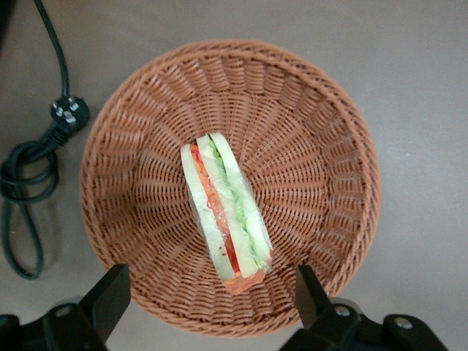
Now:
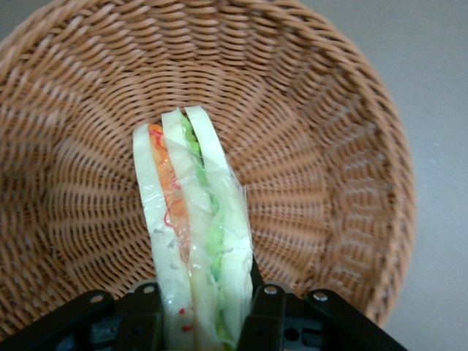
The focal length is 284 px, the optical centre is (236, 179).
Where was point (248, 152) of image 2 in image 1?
[267, 154]
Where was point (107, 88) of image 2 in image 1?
[170, 114]
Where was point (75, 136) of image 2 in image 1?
[151, 147]
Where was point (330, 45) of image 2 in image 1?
[320, 85]
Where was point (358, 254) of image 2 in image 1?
[344, 222]
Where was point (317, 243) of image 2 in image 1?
[317, 216]
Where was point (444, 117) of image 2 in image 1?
[416, 120]
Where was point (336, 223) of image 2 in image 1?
[330, 202]
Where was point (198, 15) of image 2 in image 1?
[231, 66]
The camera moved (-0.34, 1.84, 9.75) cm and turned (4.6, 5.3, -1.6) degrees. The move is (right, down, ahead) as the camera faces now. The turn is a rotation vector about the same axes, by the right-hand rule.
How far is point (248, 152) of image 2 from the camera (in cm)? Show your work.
Same point in image 1: (267, 154)
Lens distortion: small
With the camera's turn undone = (267, 154) rotated by (-4.6, -5.3, 1.6) degrees = (241, 177)
Parallax in y = 177 − 152 = 25 px
Pixels from centre = 177 − 179 = -2 px
Depth = (focal length × move down − pixels from centre × move ahead) / parallax = (284 × 1.84 − (-2) × 9.75) / 25 = (522.56 − (-19.5)) / 25 = 542.06 / 25 = 21.7 cm
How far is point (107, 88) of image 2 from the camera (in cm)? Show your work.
Same point in image 1: (170, 114)
Lens distortion: small
With the camera's turn undone = (170, 114) rotated by (-4.6, -5.3, 1.6) degrees = (144, 134)
Parallax in y = 134 − 88 = 46 px
Pixels from centre = 134 − 179 = -45 px
Depth = (focal length × move down − pixels from centre × move ahead) / parallax = (284 × 1.84 − (-45) × 9.75) / 46 = (522.56 − (-438.75)) / 46 = 961.31 / 46 = 20.9 cm
